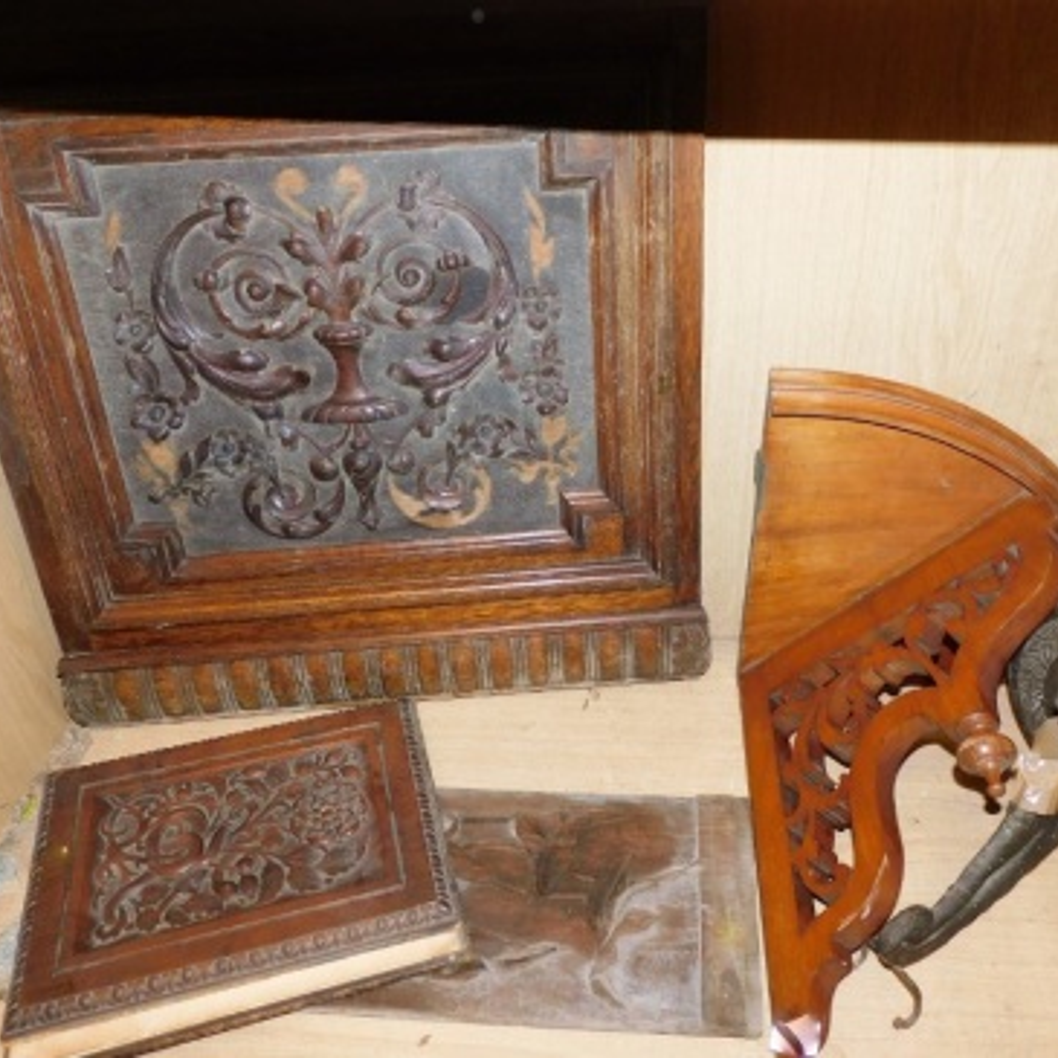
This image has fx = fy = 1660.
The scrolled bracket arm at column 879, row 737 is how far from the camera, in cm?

I'd say 82.3 cm.

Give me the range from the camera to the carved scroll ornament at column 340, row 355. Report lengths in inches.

Depth: 34.5 in.

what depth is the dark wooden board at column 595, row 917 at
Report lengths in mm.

I'd estimate 838 mm.

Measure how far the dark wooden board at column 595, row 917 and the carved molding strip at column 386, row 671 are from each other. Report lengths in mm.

201 mm

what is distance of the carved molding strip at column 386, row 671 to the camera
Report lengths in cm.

It's about 95.3 cm away.

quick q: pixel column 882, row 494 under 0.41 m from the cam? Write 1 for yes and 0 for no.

0

